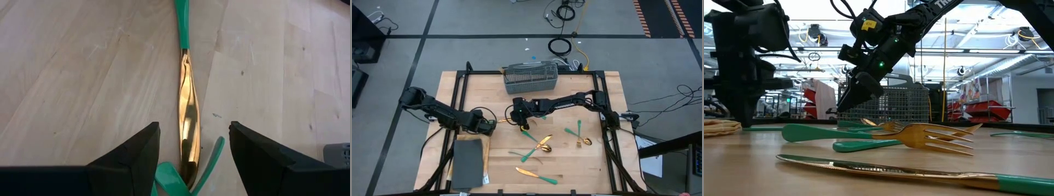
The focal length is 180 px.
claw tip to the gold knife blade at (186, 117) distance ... 5.3 cm
